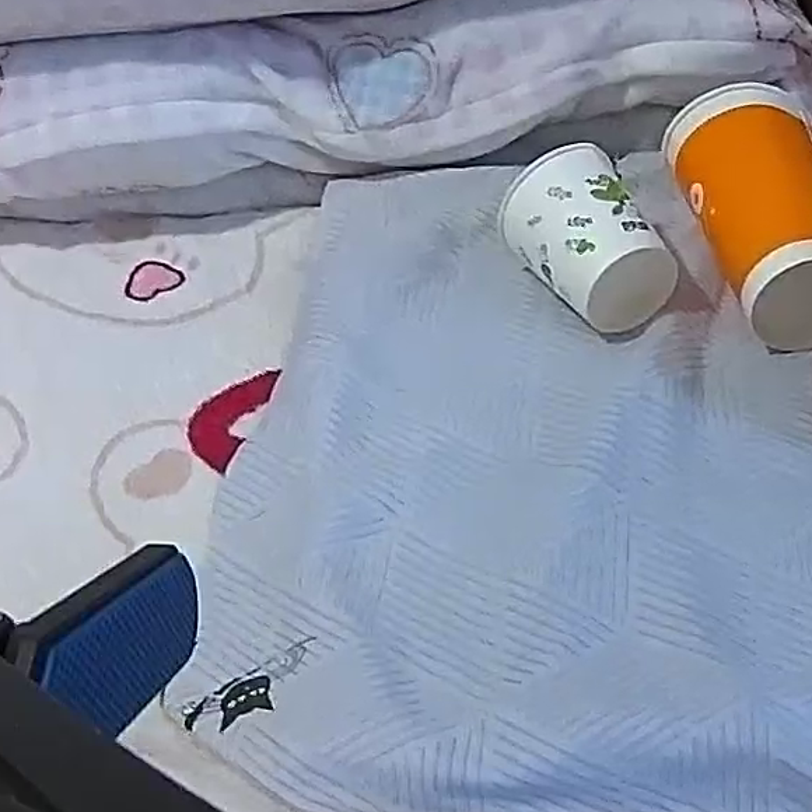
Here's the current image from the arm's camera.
An instruction says 'move ___ from the orange cup near (753, 212) to reach the white floral cup near (588, 254)' in the camera's view. Which word would make it wrong, right or left?
Answer: right
Which horizontal direction in the camera image points from the white floral cup near (588, 254) toward the orange cup near (753, 212): right or left?
Answer: right
